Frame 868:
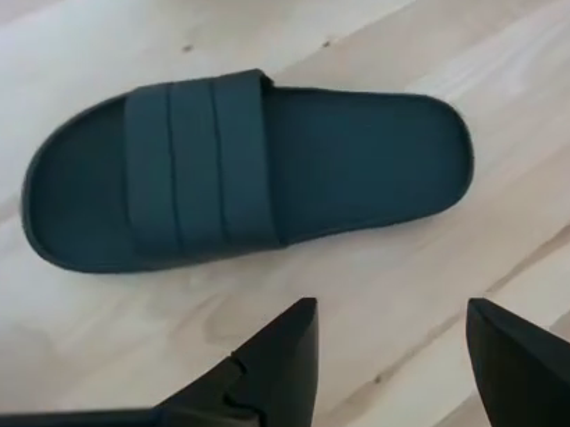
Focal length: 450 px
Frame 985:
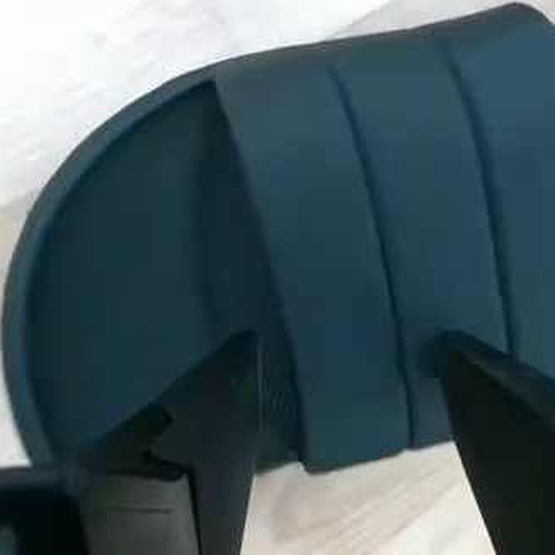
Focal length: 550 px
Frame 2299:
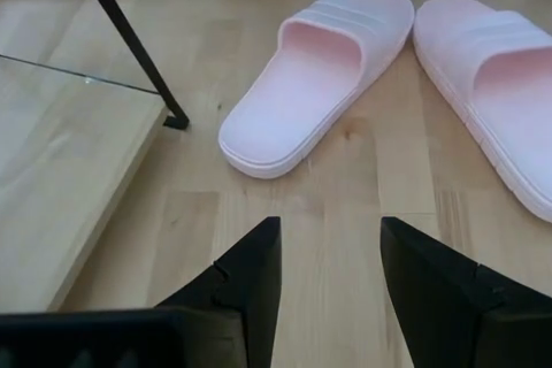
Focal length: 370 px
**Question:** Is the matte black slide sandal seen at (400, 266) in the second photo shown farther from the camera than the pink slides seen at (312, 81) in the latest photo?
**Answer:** Nope.

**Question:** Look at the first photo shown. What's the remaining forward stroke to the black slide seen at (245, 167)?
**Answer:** 10.6 cm.

